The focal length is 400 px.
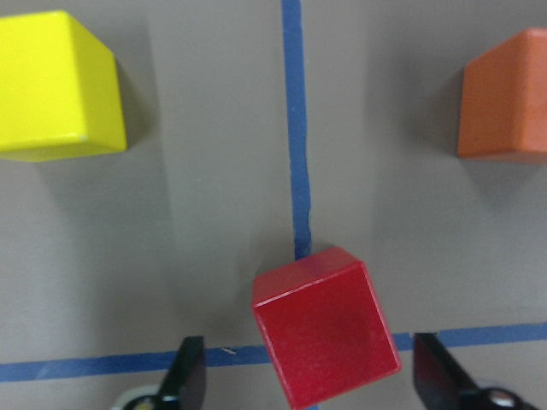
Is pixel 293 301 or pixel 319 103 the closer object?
pixel 293 301

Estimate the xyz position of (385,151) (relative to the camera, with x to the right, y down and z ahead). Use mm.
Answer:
(57, -29, 206)

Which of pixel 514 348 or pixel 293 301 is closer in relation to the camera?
pixel 293 301

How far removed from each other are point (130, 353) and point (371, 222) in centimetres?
14.3

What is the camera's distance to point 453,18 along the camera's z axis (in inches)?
7.99

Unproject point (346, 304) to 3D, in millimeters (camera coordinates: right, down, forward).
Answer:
(29, 39, 160)

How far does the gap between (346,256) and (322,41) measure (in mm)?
109

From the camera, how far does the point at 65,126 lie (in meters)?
0.151

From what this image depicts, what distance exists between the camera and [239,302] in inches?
8.16

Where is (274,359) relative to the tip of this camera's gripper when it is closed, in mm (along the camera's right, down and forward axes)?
(-13, 4, 0)

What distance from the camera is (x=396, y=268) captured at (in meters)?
0.210

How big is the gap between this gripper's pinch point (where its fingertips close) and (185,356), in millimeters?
51

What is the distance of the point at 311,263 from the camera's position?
0.188 m

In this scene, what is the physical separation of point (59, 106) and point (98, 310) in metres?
0.107

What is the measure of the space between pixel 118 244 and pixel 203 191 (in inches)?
2.03

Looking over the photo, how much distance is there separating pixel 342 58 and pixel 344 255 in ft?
0.329

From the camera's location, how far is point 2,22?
147 millimetres

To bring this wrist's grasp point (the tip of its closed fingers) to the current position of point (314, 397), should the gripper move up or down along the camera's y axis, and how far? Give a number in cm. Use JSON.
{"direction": "down", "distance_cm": 2.0}

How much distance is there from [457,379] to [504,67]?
0.424ft

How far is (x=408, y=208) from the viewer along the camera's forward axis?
0.208m

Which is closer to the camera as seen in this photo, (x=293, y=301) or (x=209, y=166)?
(x=293, y=301)

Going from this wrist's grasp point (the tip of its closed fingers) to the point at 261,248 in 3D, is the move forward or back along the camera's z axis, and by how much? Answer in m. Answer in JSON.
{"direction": "forward", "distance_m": 0.046}

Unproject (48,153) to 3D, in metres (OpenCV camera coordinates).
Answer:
(-0.099, -0.023, 0.172)

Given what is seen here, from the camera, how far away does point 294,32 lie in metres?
0.201

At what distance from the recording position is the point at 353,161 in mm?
205
